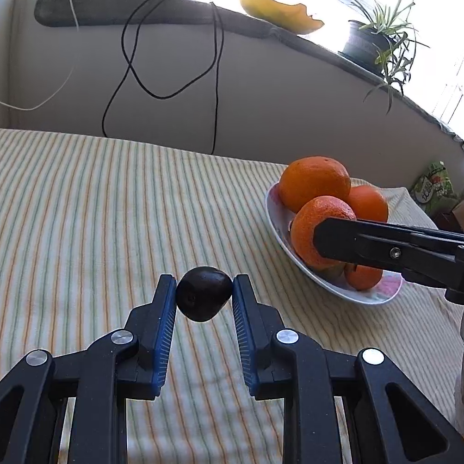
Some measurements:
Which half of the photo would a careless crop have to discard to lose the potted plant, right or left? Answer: right
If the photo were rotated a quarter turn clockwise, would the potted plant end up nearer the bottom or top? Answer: bottom
